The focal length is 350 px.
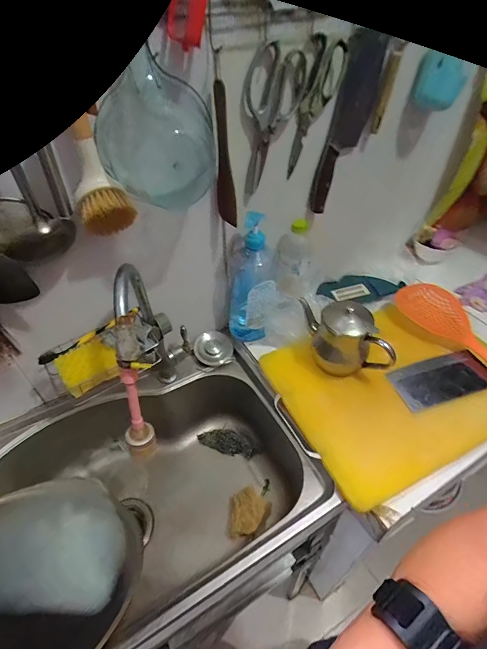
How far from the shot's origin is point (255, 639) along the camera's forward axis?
1.021 meters

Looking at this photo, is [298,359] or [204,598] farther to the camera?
[298,359]

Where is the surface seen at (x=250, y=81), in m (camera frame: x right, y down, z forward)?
(0.010, -0.354, 0.506)

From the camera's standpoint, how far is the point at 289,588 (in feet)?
3.506

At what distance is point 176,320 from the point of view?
0.773 metres

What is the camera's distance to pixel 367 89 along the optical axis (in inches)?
24.57

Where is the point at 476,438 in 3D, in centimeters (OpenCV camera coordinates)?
(40.6, 19.9, 60.6)

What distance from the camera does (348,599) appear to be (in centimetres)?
106.4

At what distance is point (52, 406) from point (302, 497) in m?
0.499

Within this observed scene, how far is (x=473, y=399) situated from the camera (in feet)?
2.038

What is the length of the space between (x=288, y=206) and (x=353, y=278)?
11.19 inches

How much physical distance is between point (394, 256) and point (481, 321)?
24.4 centimetres

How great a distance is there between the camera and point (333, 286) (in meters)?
0.863

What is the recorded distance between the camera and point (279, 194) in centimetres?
64.8

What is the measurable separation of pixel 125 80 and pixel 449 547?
57.2 centimetres

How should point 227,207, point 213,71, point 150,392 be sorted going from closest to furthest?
point 213,71
point 227,207
point 150,392

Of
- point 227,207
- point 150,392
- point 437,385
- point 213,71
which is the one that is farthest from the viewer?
point 150,392

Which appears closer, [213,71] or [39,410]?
[213,71]

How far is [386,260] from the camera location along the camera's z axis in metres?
0.853

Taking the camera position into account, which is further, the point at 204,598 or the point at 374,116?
the point at 374,116

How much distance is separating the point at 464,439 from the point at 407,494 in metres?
0.163

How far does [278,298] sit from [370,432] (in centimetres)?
29.6

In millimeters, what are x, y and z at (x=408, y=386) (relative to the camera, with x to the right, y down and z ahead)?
(307, 115, 643)
